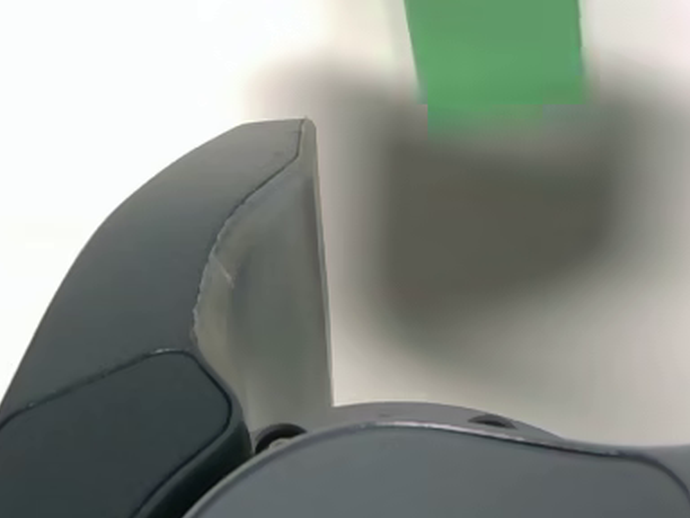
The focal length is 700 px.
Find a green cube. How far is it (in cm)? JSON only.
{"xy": [493, 20], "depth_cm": 17.0}
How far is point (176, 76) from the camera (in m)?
0.223
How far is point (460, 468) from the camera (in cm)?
5.8
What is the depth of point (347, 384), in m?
0.267
